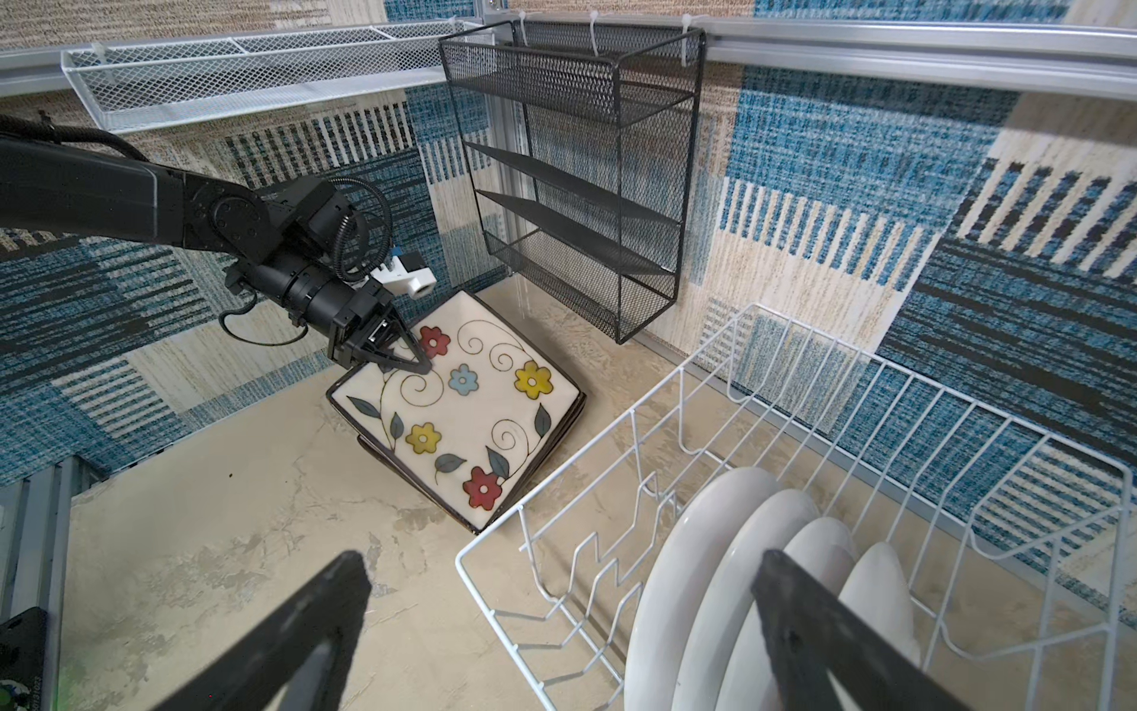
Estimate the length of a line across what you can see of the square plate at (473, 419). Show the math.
Real size ≈ 21.6 cm
Opposite edges: (398, 473), (517, 332)
Apparent size = sqrt((517 - 398)^2 + (473 - 332)^2) = 185 px
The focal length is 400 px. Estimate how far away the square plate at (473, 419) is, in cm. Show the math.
Distance from the camera = focal length * real size / apparent size = 400 * 21.6 / 185 = 46.7 cm
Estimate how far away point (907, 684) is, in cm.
6.0
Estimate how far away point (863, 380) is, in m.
0.46
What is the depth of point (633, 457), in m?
0.51
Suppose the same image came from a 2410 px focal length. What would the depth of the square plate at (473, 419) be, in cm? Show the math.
Distance from the camera = focal length * real size / apparent size = 2410 * 21.6 / 185 = 281.4 cm
